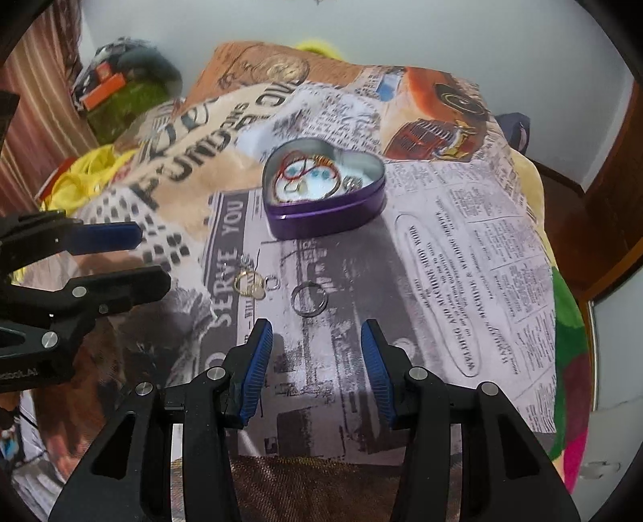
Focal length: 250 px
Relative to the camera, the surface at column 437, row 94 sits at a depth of 16.2 inches.
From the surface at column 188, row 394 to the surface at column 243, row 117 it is 12.5 inches.
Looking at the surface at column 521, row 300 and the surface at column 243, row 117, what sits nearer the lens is the surface at column 521, row 300.
